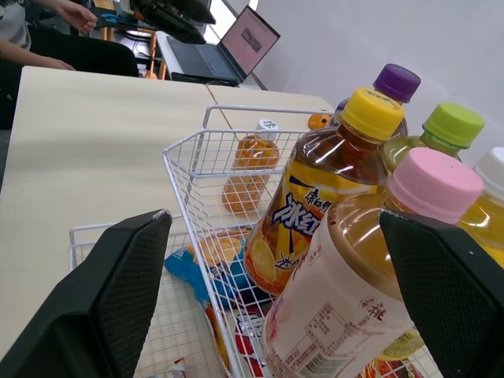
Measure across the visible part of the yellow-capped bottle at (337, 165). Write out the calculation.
Physical size ≈ 14.9 cm
Edges: (244, 263), (397, 103)
Apparent size = √((397 - 244)² + (263 - 103)²) = 221 px
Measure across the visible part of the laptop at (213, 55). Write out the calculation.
Physical size ≈ 36.3 cm
Edges: (181, 68), (275, 32)
Apparent size = √((275 - 181)² + (68 - 32)²) = 101 px
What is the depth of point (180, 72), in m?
1.067
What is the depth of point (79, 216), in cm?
40.4
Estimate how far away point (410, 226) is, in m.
0.086
